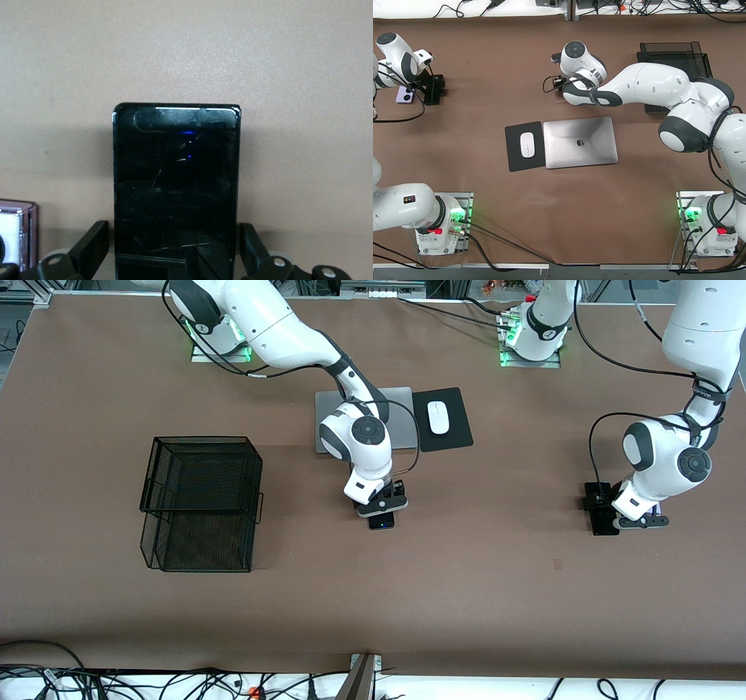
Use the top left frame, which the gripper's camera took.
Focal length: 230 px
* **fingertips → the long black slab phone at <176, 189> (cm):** 5.3
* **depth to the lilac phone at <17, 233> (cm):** 12.9
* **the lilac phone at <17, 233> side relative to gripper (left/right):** left
